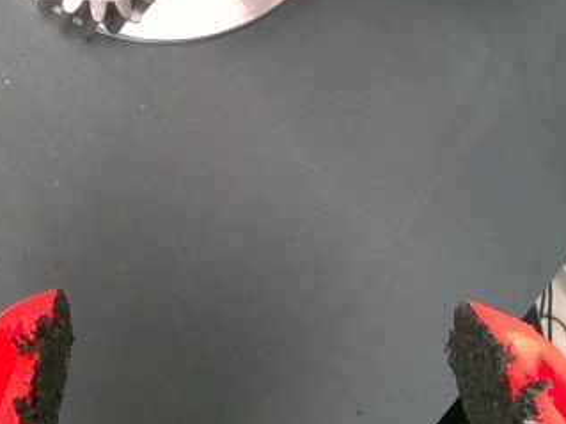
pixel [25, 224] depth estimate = 21.2 centimetres.
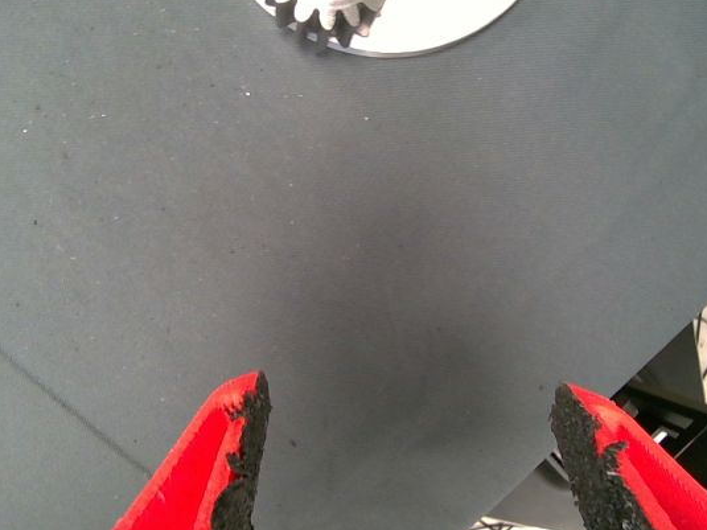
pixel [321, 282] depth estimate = 19.9 centimetres.
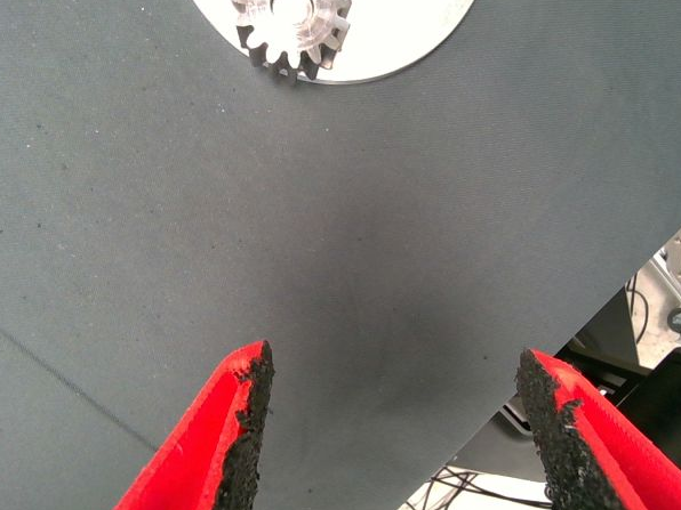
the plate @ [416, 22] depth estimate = 18.9 centimetres.
